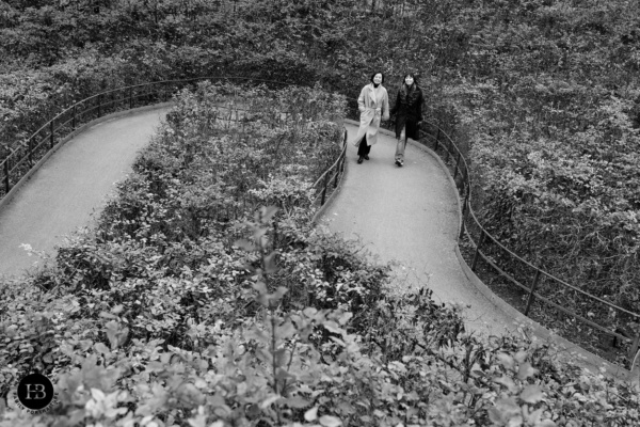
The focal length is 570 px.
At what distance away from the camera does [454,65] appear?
65.7 feet

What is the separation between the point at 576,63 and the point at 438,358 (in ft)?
51.0

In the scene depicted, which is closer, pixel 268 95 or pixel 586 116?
pixel 586 116

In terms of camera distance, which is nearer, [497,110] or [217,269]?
[217,269]

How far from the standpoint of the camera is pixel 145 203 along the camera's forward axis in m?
9.27

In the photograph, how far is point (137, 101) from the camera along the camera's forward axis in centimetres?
1878

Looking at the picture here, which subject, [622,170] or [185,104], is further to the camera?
[185,104]

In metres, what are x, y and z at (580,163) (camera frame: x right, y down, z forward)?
(4.68, -0.89, 10.15)

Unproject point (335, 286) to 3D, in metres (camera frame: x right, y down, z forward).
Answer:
(0.18, 0.85, 6.55)

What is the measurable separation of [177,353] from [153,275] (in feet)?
9.88

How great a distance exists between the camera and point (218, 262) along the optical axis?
6.92m

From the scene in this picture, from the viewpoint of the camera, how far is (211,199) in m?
9.35

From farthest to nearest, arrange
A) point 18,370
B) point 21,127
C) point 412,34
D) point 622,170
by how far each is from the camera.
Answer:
point 412,34 > point 21,127 > point 622,170 > point 18,370

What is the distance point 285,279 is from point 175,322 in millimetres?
1652

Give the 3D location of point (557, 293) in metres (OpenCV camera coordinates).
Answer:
(3.34, 1.12, 7.96)

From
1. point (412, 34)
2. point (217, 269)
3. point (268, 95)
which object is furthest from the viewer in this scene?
point (412, 34)

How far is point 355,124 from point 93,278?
40.0ft

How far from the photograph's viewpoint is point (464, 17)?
2200 centimetres

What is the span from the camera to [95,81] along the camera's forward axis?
16766 mm

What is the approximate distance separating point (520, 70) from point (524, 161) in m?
8.81

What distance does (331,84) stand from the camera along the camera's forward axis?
19.7 metres

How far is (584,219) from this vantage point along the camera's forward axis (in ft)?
28.4

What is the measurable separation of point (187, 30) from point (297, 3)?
4.81 metres
